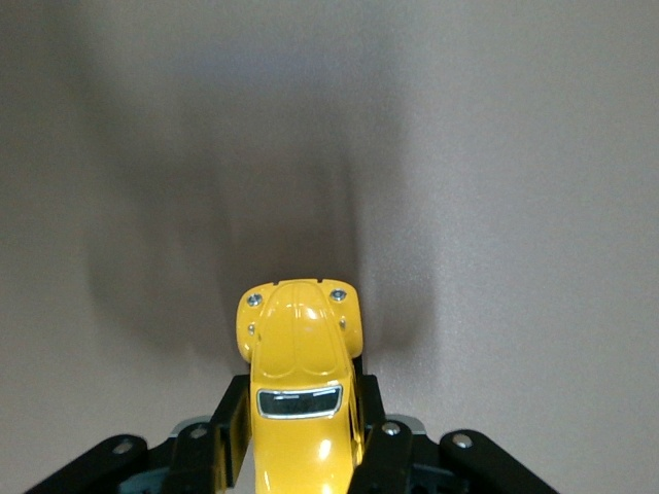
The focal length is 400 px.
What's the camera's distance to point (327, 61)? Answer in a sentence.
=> It's about 149 mm away.
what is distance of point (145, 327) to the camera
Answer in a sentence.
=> The camera is 163 mm from point (145, 327).
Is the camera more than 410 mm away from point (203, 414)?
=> Nope
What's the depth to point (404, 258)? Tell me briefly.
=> 159 mm.
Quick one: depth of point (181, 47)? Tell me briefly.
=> 149 mm.
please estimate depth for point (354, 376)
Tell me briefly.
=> Estimated at 145 mm.
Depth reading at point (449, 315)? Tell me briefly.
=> About 162 mm.
